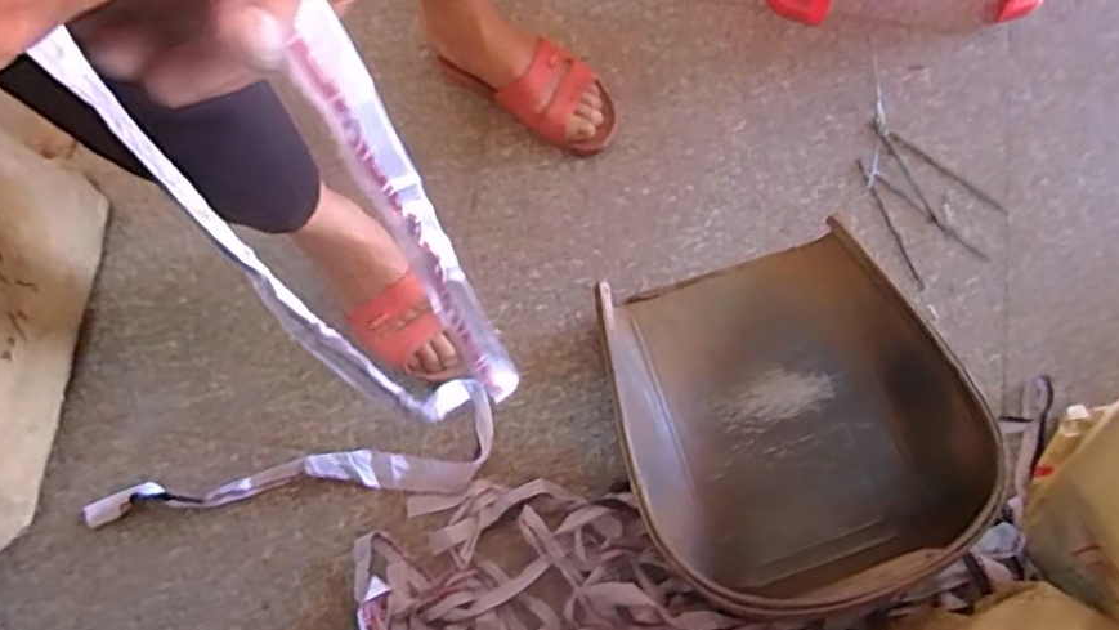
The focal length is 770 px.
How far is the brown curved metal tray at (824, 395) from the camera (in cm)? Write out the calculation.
Edge pixels: (762, 255), (860, 606)
Actual size ≈ 35.8 cm
Apparent size = √((860 − 762)² + (606 − 255)²) = 364 px
Distance = focal length × actual size ÷ apparent size = 770 × 35.8 ÷ 364 = 75.7 cm
